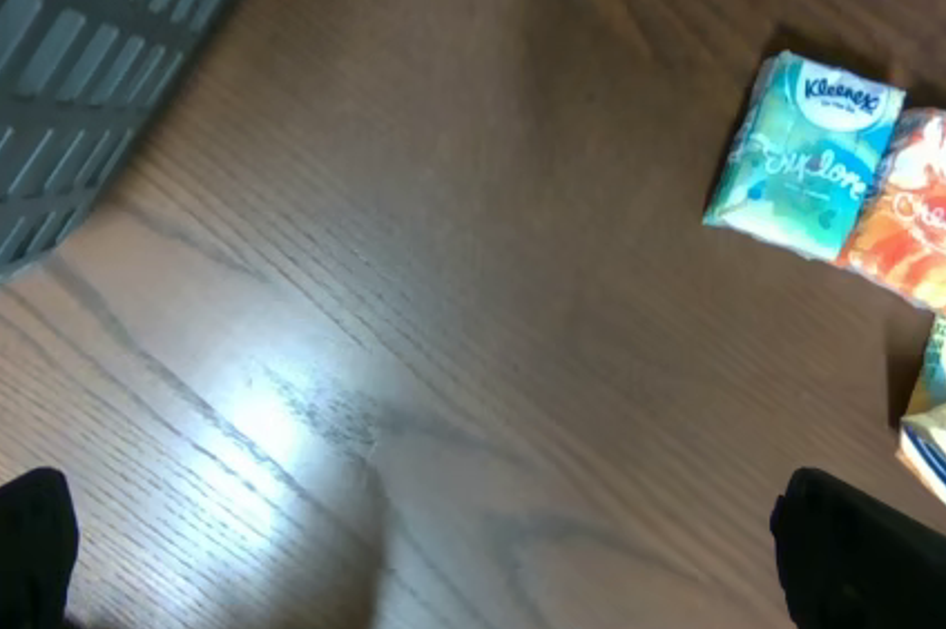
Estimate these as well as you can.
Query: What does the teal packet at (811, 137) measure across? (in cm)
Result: 5.5 centimetres.
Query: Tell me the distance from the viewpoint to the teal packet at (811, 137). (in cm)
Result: 28.7 centimetres.
